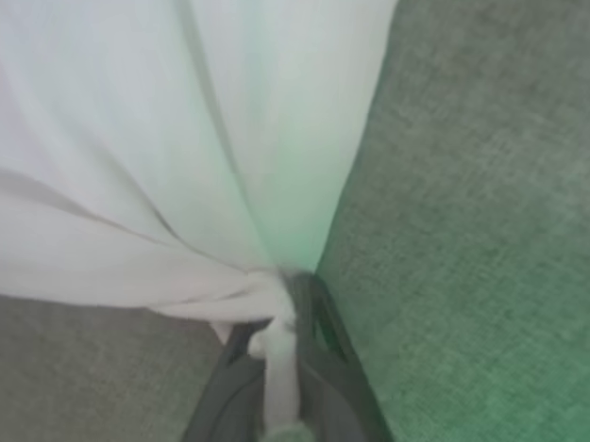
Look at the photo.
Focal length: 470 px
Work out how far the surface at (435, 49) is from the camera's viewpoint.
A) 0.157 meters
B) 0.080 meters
B
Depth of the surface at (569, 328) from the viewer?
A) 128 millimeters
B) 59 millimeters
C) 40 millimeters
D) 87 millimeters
D
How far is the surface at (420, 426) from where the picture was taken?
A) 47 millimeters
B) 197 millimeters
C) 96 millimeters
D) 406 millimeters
C
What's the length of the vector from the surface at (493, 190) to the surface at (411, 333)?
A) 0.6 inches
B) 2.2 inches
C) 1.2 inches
C
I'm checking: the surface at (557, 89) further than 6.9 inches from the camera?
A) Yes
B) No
B
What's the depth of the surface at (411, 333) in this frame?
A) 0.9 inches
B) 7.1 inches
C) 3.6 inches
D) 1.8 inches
C
